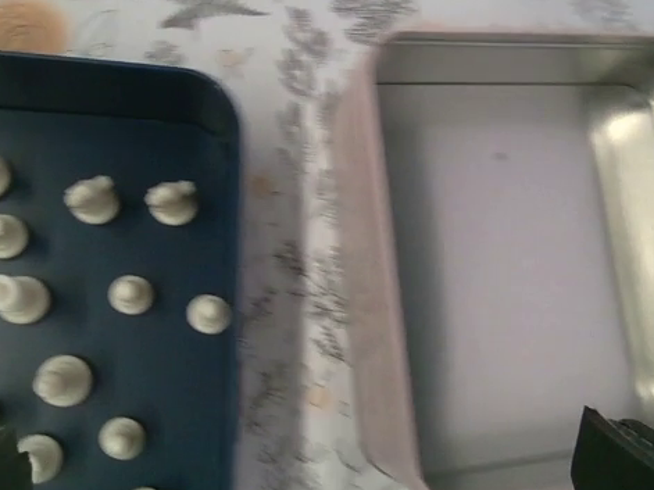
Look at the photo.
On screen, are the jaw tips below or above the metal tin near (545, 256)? below
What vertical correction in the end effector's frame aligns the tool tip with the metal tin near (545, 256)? down by 5.9 centimeters
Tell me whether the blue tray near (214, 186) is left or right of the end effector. left
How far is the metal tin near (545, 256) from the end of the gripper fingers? approx. 23.3 centimeters
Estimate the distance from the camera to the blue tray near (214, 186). approx. 26.3 centimeters
